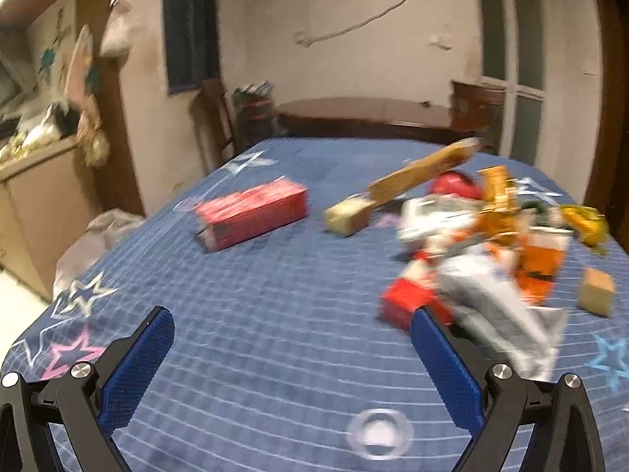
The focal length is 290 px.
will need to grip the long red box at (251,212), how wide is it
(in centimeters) That'd be about 5.9 cm.
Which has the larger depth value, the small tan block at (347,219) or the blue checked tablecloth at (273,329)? The small tan block.
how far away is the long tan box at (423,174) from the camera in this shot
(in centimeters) Depth: 33.3 cm.
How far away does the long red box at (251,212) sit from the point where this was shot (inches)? It's roughly 12.7 in from the lens.
